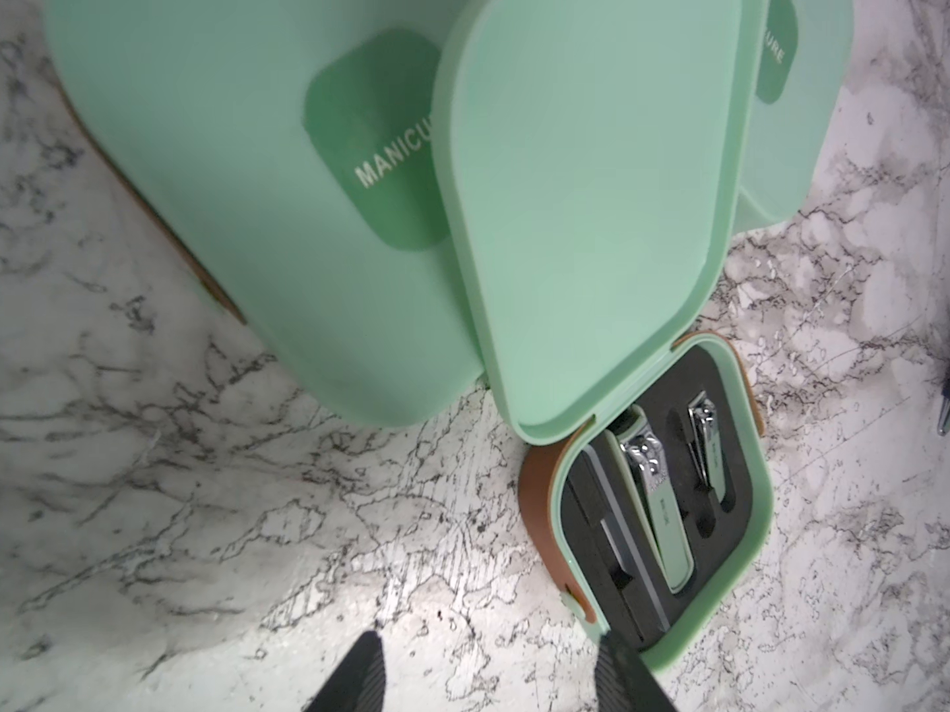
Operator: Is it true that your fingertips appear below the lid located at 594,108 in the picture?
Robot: Yes.
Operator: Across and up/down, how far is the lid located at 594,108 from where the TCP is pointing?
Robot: To point right at the lid located at 594,108, I need to shift 2.4 cm right and 9.8 cm up.
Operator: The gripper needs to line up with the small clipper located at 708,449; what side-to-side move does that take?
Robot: The arm's lateral step to align the jaws with the small clipper located at 708,449 is 9.5 cm right.
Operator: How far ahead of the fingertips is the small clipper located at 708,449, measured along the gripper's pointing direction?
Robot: The forward offset of the small clipper located at 708,449 from the gripper's fingertips along the approach axis is 9.4 cm.
